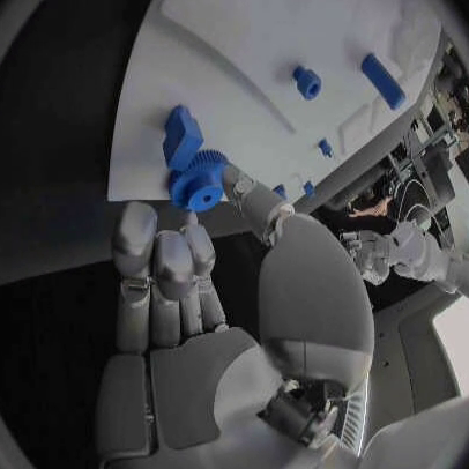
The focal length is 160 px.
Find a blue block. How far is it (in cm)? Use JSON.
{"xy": [184, 136], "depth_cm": 6.7}
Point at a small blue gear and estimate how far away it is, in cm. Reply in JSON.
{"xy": [199, 187], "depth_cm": 11.9}
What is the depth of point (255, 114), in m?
0.10
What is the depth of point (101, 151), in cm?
8.4
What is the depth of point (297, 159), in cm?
19.2
